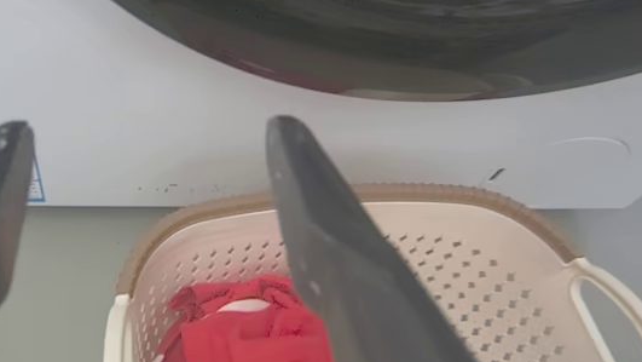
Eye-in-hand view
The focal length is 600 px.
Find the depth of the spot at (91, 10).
31.0 centimetres

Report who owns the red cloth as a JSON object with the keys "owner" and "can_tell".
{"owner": null, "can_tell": false}

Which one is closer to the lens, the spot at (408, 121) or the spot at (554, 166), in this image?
the spot at (408, 121)

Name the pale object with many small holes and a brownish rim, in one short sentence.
It is a plastic laundry basket.

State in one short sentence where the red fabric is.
The red fabric is in the basket.

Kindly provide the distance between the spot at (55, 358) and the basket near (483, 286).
32.8 centimetres

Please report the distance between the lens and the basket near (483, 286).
49.1 centimetres

